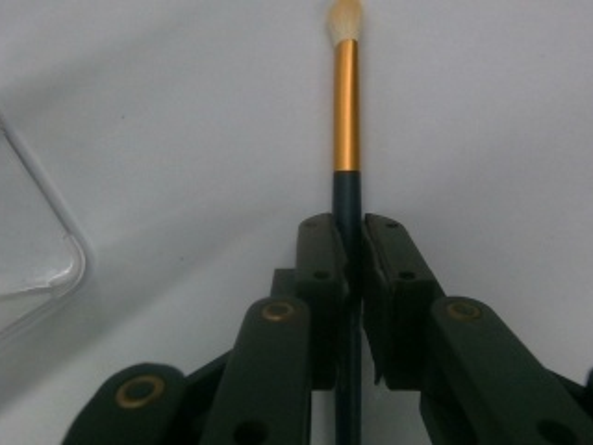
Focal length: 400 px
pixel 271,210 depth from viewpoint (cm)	11.0
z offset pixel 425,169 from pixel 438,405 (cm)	4.4
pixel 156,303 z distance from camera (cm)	10.8
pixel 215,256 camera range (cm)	10.9
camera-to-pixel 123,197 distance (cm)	10.9
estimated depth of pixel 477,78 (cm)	11.4
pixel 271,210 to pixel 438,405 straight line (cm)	6.3
